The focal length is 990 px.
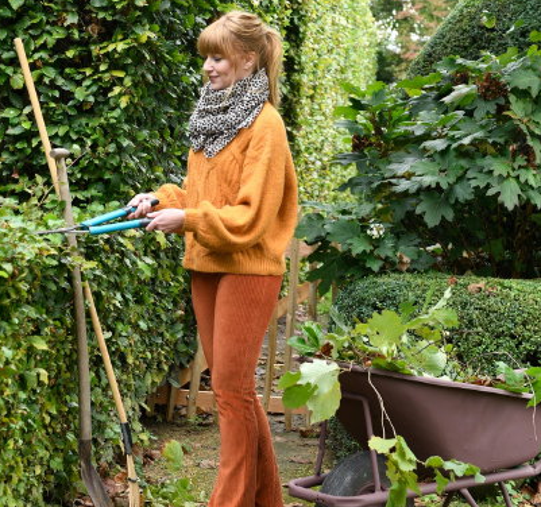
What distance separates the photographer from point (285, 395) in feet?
10.7

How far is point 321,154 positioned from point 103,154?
6.06 metres

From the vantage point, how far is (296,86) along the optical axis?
8.39 m

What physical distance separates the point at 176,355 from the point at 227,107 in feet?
8.10

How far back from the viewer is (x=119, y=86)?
4.21 meters

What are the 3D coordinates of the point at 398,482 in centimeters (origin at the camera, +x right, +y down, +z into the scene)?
(41, 73, 318)

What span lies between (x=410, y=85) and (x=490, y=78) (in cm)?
58

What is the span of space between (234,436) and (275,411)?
99.8 inches

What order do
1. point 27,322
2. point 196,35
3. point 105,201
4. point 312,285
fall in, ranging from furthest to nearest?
1. point 312,285
2. point 196,35
3. point 105,201
4. point 27,322

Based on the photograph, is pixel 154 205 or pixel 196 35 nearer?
pixel 154 205

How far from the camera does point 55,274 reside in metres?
3.58

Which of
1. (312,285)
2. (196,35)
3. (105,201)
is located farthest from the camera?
(312,285)

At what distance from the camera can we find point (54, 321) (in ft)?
11.7

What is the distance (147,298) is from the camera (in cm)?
479

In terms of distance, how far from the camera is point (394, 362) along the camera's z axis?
10.8 feet

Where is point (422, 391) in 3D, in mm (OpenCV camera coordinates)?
(508, 461, 3336)

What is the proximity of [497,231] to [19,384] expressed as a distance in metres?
3.25

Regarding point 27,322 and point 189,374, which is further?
point 189,374

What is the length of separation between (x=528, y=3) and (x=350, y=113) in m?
2.33

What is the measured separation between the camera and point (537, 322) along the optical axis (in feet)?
15.2

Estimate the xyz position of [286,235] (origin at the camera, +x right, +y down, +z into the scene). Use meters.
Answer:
(0.06, -0.07, 3.67)

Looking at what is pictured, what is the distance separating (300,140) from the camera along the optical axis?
879cm
